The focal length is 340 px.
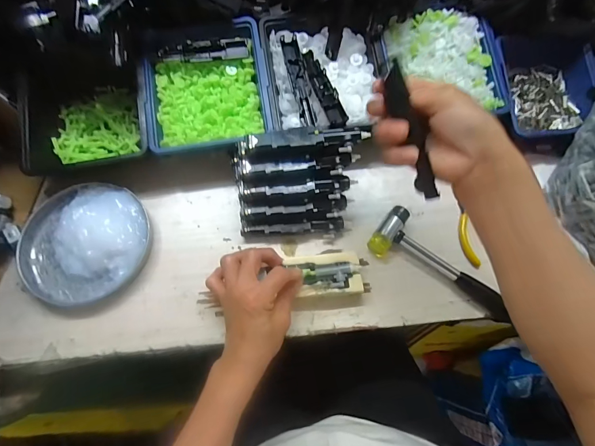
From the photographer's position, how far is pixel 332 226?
40.1 centimetres

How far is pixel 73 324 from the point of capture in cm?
37.7

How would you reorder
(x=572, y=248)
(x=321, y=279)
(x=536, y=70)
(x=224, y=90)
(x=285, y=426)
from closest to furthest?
(x=572, y=248), (x=321, y=279), (x=224, y=90), (x=536, y=70), (x=285, y=426)

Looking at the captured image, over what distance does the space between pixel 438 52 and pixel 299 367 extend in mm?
506

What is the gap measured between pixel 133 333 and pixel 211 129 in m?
0.25

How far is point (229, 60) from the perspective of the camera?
435 mm

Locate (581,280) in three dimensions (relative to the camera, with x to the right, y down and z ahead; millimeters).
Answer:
(211, 43, 256)

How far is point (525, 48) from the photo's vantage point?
48.9 centimetres

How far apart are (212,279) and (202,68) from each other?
0.27m

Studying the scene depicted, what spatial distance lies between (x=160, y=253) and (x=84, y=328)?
0.11 m

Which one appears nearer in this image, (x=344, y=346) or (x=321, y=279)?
(x=321, y=279)

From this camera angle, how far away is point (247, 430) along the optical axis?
0.52 m

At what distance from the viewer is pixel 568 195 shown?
15.05 inches

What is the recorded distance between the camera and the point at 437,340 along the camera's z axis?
81.5 cm

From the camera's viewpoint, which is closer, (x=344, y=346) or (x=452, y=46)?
(x=452, y=46)

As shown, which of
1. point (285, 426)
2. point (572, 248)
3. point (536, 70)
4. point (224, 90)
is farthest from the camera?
point (285, 426)

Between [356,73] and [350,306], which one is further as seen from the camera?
[356,73]

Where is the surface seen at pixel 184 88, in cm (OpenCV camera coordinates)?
(-14.4, -17.0, 43.2)

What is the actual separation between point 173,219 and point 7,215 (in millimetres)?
195

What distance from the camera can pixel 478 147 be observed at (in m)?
0.25

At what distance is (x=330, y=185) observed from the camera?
0.38 metres

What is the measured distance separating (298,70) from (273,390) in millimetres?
479

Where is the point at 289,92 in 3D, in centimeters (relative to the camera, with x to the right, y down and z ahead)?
(-1.0, -16.5, 43.3)
